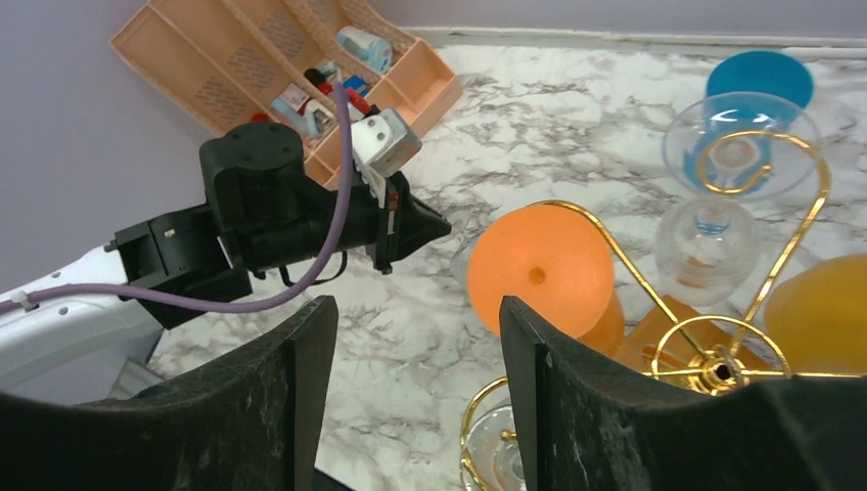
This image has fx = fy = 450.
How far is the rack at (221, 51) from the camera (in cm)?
67.1
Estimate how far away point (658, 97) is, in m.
0.61
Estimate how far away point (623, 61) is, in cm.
65.0
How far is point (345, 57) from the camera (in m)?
0.80
